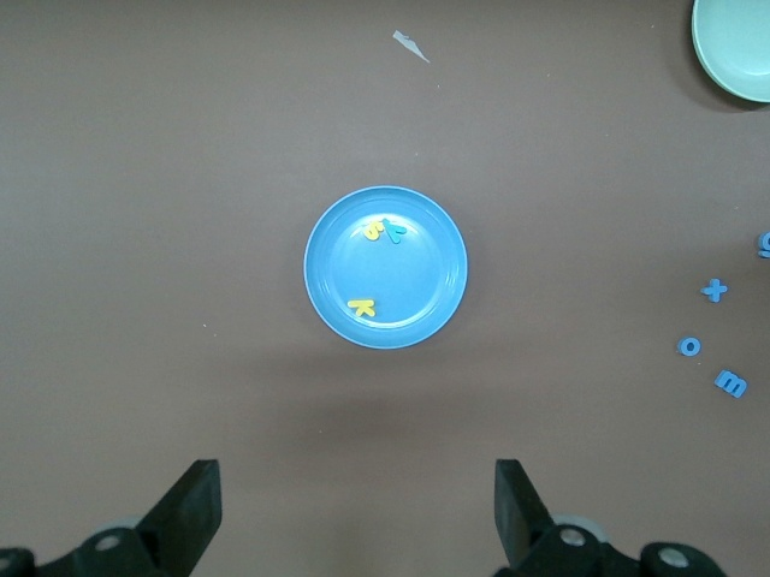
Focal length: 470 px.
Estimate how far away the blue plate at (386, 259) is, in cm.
56.5
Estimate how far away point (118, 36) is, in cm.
55.2
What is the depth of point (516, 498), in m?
0.123
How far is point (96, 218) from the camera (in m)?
0.574
